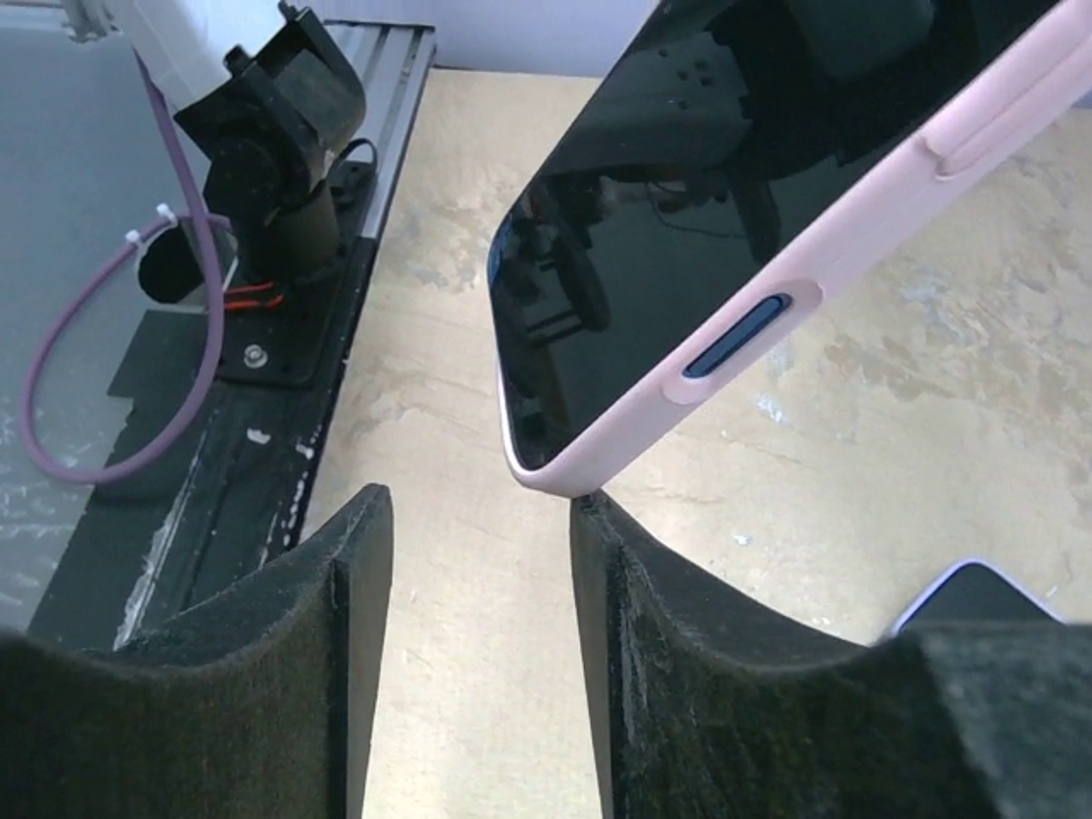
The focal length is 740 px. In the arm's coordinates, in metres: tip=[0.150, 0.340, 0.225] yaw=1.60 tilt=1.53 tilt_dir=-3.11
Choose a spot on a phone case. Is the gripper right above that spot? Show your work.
Phone case: pixel (1036, 75)
Where the gripper would land: (490, 745)
Gap right in the picture ≈ 0.058 m
Gap up in the picture ≈ -0.004 m
Picture right, in the arm's axes = (cos(yaw), sin(yaw)) = (cos(1.60), sin(1.60)) = (-0.029, 1.000)
Picture up, in the arm's axes = (-sin(yaw), cos(yaw)) = (-1.000, -0.029)
Move = gap right × picture right + gap up × picture up = 0.058 × (-0.029, 1.000) + (-0.004) × (-1.000, -0.029) = (0.002, 0.058) m
Goal = tip + move = (0.150, 0.340) + (0.002, 0.058) = (0.152, 0.398) m
Length of the move = √(0.002² + 0.058²) = 0.058 m
Lined up (within 0.02 m)? 0.058 ≥ 0.02, so no
